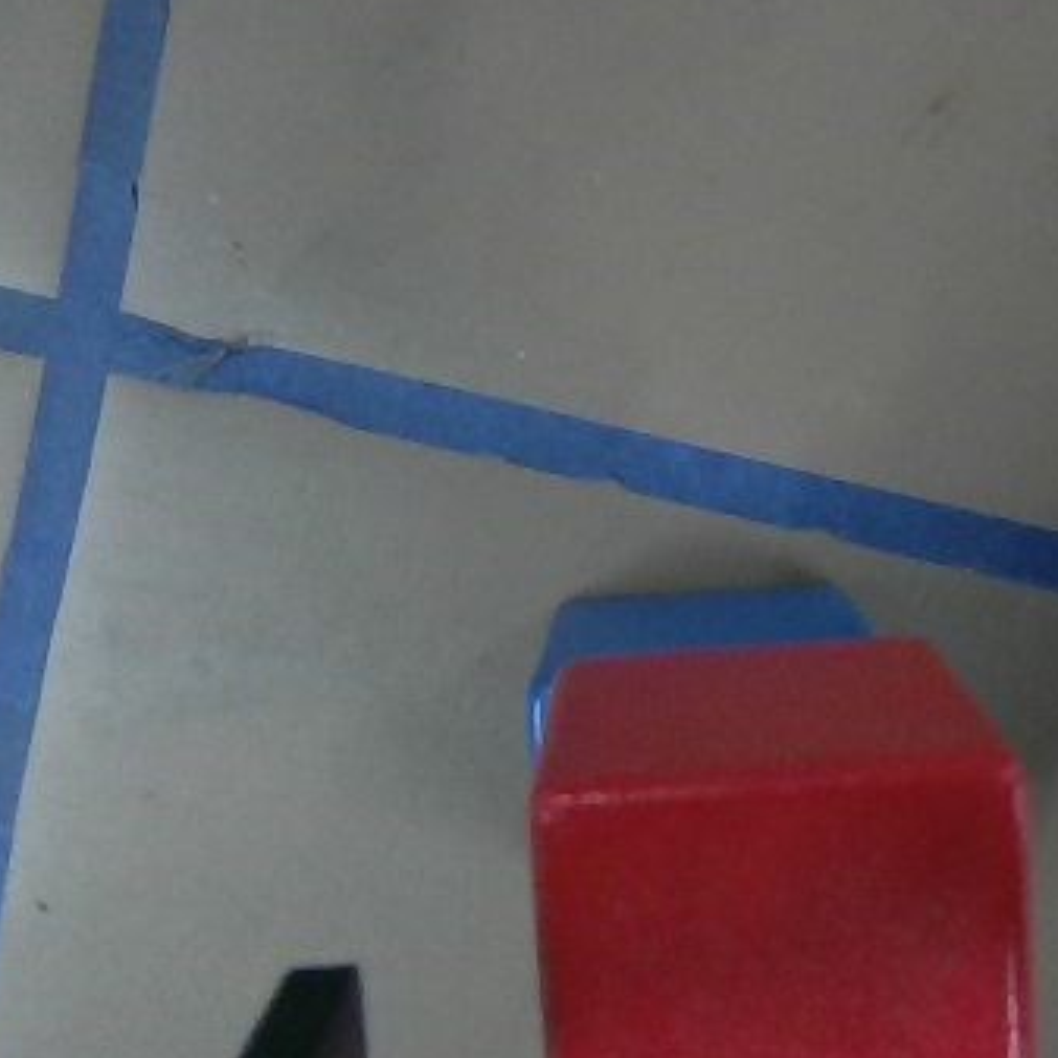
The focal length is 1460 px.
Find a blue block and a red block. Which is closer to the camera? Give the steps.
Blue block: at (755, 616), depth ≈ 22.1 cm
Red block: at (783, 930), depth ≈ 14.3 cm
Compare the depths: 14.3 < 22.1
Closer: red block
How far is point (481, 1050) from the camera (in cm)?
24.8
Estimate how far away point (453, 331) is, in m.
0.232
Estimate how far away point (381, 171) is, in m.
0.229
